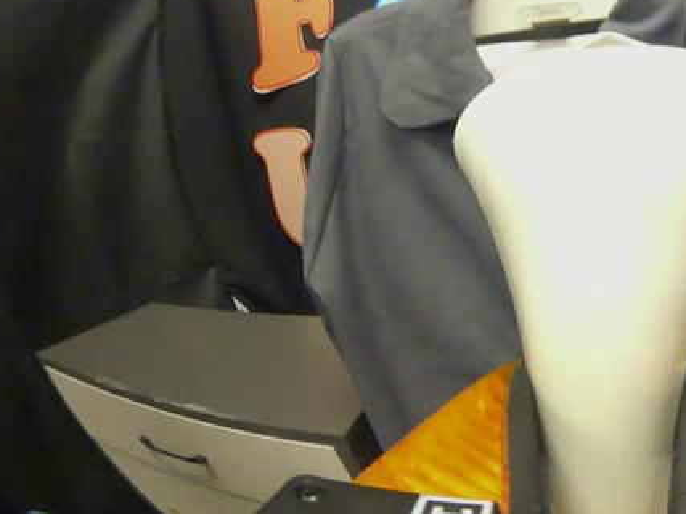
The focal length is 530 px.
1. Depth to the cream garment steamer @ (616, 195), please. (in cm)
11.1
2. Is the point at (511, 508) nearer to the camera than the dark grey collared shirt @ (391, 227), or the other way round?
point at (511, 508)
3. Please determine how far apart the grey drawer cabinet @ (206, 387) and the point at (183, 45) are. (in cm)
108.4
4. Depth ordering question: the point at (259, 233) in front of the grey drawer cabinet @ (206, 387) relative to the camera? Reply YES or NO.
NO
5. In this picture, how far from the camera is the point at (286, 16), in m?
1.180
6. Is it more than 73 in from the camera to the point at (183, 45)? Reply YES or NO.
NO
